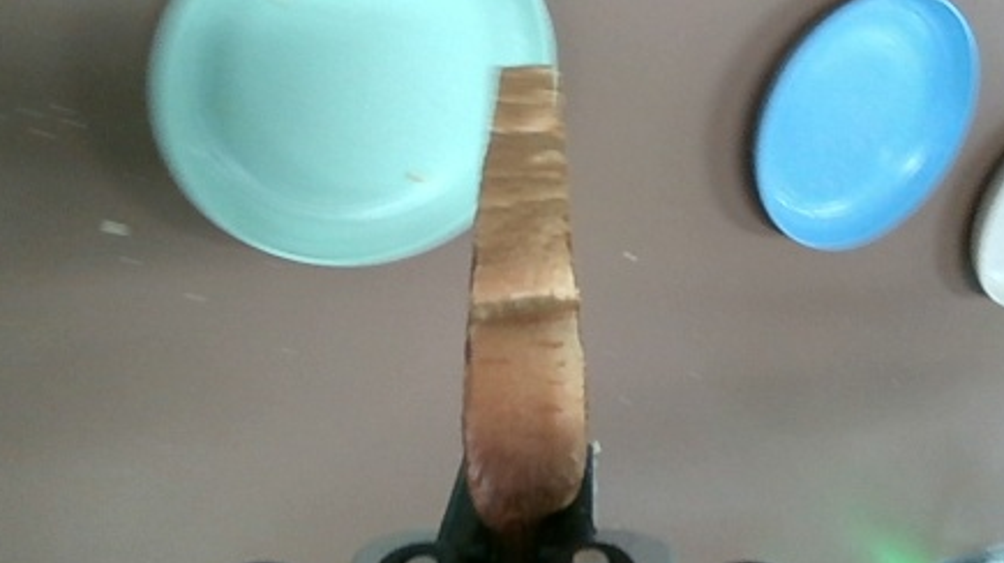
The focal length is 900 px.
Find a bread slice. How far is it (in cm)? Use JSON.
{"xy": [525, 358], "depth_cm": 13.1}
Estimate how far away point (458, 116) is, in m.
0.502
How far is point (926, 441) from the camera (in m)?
0.913
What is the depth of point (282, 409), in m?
0.535
